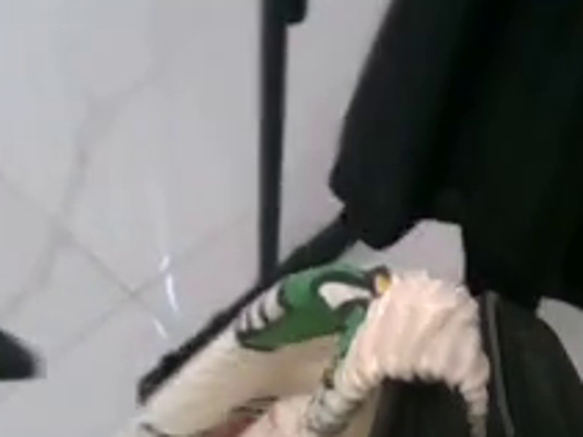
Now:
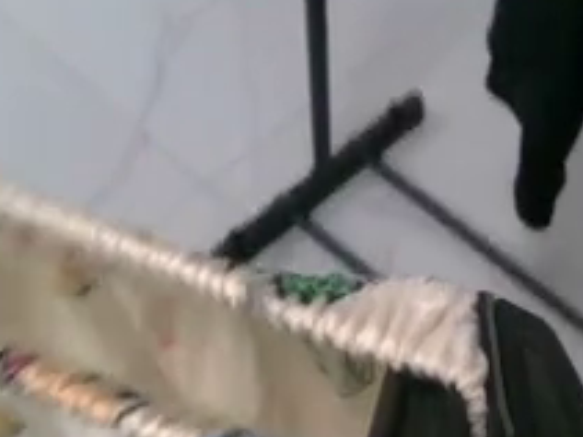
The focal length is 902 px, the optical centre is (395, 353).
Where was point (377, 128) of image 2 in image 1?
[327, 234]
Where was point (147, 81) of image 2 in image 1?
[68, 172]
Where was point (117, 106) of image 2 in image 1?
[32, 200]
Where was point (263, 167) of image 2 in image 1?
[198, 276]
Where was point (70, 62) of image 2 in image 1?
out of view
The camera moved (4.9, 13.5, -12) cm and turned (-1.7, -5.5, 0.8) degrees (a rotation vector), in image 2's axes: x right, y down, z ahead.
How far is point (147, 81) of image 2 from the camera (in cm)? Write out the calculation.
Match in image 1: (68, 172)
Lens distortion: small
Corrected for the turn = (68, 172) rotated by (1.7, 5.5, -0.8) degrees = (159, 154)
Parallax in y = 154 - 81 = 73 px
Pixels from centre = 154 - 353 = -199 px
Depth = (focal length * move down - pixels from centre * move ahead) / parallax = (902 * 13.5 - (-199) * (-12)) / 73 = (12177 - 2388) / 73 = 9789 / 73 = 134.1 cm
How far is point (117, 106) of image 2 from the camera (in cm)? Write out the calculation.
Match in image 1: (32, 200)
Lens distortion: small
Corrected for the turn = (32, 200) rotated by (1.7, 5.5, -0.8) degrees = (125, 182)
Parallax in y = 182 - 106 = 76 px
Pixels from centre = 182 - 353 = -171 px
Depth = (focal length * move down - pixels from centre * move ahead) / parallax = (902 * 13.5 - (-171) * (-12)) / 76 = (12177 - 2052) / 76 = 10125 / 76 = 133.2 cm
